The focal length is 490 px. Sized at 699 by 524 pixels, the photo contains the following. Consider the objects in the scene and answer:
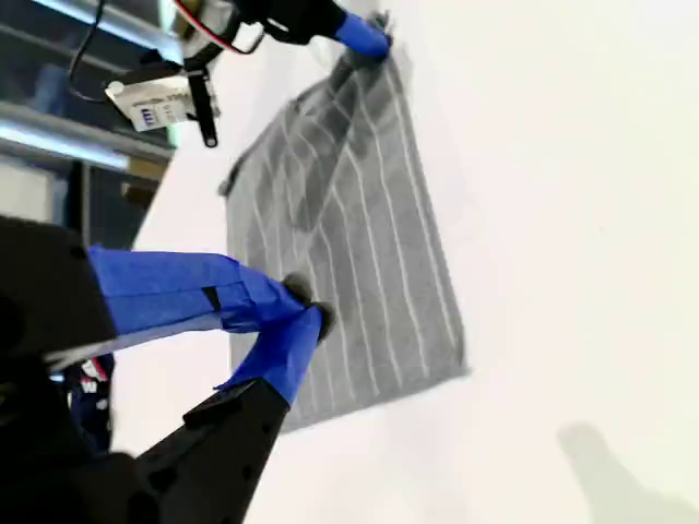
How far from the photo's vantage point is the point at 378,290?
31.9 cm

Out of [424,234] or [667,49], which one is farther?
[424,234]

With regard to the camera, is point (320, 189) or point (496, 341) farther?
point (320, 189)

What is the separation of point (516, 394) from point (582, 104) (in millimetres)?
140

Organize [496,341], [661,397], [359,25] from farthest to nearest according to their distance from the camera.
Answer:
1. [359,25]
2. [496,341]
3. [661,397]

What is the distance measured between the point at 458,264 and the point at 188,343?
14.46 inches

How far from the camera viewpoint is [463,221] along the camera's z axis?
0.901ft

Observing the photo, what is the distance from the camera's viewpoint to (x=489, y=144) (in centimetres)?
26.8

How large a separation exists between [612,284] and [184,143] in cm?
59.8

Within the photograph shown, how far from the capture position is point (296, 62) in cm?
45.7

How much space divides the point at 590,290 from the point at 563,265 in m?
0.017

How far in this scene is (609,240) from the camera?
212mm

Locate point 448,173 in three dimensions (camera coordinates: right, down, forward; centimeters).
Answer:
(5.5, -5.2, 28.8)

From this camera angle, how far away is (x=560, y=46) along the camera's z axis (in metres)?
0.243

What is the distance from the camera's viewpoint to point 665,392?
19.0 centimetres

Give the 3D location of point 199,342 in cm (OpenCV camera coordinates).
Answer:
(-16.2, 8.5, 51.8)

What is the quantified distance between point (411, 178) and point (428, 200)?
0.075 feet

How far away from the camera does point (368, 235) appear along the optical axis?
0.334 meters

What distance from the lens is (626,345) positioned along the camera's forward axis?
0.665 feet

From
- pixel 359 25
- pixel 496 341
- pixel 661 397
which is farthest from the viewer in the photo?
pixel 359 25

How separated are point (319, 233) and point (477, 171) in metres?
0.147

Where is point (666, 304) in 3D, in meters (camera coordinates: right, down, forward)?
(0.122, 0.017, 0.193)

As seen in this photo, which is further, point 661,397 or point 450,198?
point 450,198
